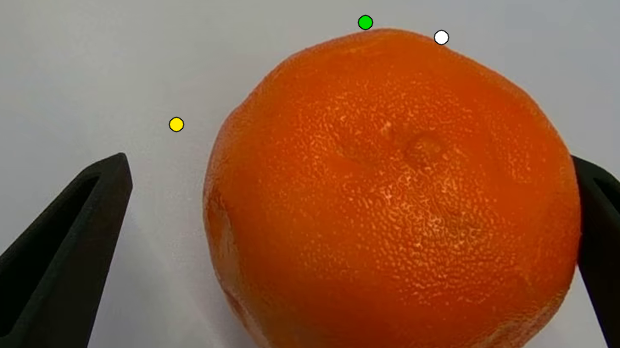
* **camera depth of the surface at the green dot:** 20 cm
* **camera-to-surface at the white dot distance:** 20 cm
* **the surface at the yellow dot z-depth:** 18 cm
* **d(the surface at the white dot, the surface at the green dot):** 3 cm
